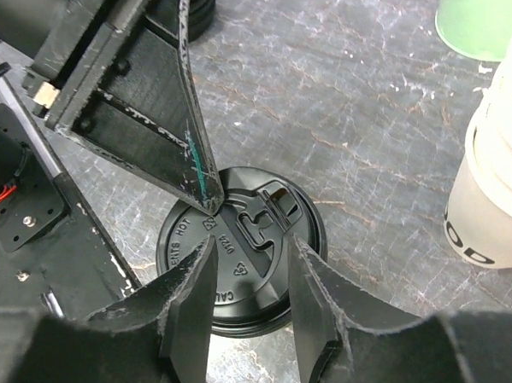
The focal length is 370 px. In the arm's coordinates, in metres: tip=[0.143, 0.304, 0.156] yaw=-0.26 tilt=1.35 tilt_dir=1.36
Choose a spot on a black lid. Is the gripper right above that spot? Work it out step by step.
Black lid: pixel (268, 211)
Spot straight below the gripper: (266, 266)
Error right in the picture: about 0.003 m
Error up in the picture: about 0.028 m
Picture right, in the arm's axes = (cos(yaw), sin(yaw)) = (cos(-0.26), sin(-0.26)) = (0.966, -0.257)
Picture up, in the arm's axes = (-sin(yaw), cos(yaw)) = (0.257, 0.966)
Move = error right * picture right + error up * picture up = 0.003 * (0.966, -0.257) + 0.028 * (0.257, 0.966) = (0.010, 0.026) m
Target = tip + move = (0.143, 0.304) + (0.010, 0.026) = (0.153, 0.330) m
Length of the move = sqrt(0.010^2 + 0.026^2) = 0.028 m
Lined up (within 0.02 m)? 0.028 >= 0.02, so no
